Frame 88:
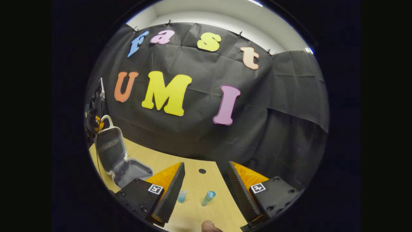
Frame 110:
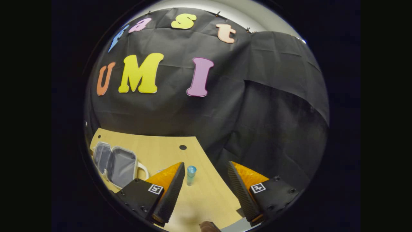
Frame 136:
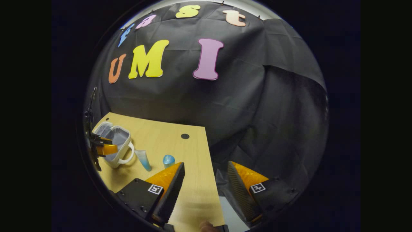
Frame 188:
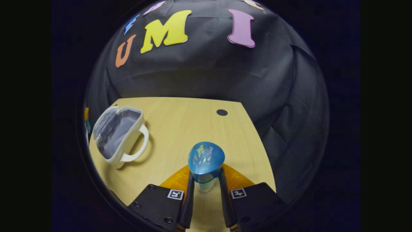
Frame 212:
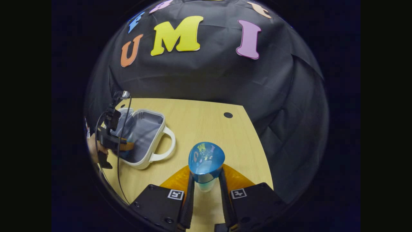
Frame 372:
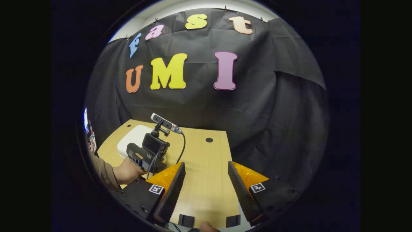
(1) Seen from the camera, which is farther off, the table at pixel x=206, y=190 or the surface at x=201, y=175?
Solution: Of the table at pixel x=206, y=190 and the surface at x=201, y=175, the more remote from the camera is the surface at x=201, y=175.
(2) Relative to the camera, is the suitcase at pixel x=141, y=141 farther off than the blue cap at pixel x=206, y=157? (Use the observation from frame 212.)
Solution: yes
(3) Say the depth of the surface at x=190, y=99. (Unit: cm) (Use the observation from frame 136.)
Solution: The camera sees the surface at x=190, y=99 at a depth of 70.2 centimetres.
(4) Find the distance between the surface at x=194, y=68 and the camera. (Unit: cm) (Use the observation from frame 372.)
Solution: The surface at x=194, y=68 sits 64.8 centimetres from the camera.
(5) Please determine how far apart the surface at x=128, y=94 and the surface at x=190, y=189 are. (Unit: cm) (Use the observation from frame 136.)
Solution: The actual distance between the surface at x=128, y=94 and the surface at x=190, y=189 is close to 79.1 centimetres.
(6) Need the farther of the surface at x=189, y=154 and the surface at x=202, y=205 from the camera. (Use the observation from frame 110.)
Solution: Comparing the surface at x=202, y=205 and the surface at x=189, y=154, the more distant object is the surface at x=189, y=154.
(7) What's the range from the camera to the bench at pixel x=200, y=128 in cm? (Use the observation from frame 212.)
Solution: The estimated depth of the bench at pixel x=200, y=128 from the camera is 51.3 centimetres.
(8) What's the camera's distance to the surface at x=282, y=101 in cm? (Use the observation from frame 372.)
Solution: The camera's distance to the surface at x=282, y=101 comes out to 63.3 centimetres.
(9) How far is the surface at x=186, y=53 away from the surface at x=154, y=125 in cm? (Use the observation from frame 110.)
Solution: Taking depth into account, the surface at x=186, y=53 and the surface at x=154, y=125 are 63.2 centimetres apart.
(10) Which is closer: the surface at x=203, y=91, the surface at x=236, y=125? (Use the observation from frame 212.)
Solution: Between the surface at x=203, y=91 and the surface at x=236, y=125, the lens is nearest to the surface at x=236, y=125.
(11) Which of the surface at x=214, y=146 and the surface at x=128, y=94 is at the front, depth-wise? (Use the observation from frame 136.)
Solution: Between the surface at x=214, y=146 and the surface at x=128, y=94, the one that comes first in depth is the surface at x=128, y=94.
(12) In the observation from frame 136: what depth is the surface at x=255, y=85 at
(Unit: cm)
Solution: From where the picture was taken, the surface at x=255, y=85 is about 66.1 centimetres away.
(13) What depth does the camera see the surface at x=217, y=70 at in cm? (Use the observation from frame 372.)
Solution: The picture puts the surface at x=217, y=70 at a depth of 63.9 centimetres.
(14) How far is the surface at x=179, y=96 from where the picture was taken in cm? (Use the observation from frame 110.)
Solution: The surface at x=179, y=96 has a depth from the camera of 70.3 centimetres.
